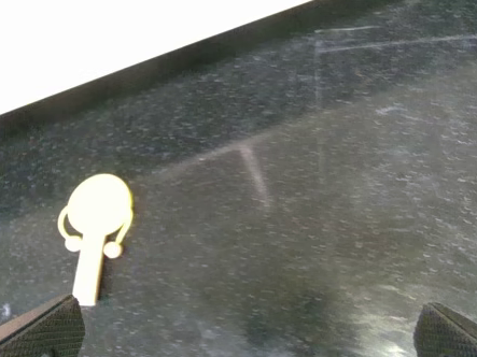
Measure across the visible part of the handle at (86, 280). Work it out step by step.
Real size ≈ 5.2 cm
Edge pixels: (83, 306), (94, 234)
Size in the image = √((94 − 83)² + (306 − 234)²) = 73 px
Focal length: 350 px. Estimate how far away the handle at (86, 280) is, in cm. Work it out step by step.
Depth = focal length × real size / size in the image = 350 × 5.2 / 73 = 24.9 cm
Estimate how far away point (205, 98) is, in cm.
30.9
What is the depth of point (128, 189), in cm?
28.9
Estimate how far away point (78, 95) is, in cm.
33.1
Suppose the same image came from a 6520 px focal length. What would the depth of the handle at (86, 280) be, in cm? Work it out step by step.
Depth = focal length × real size / size in the image = 6520 × 5.2 / 73 = 464.4 cm
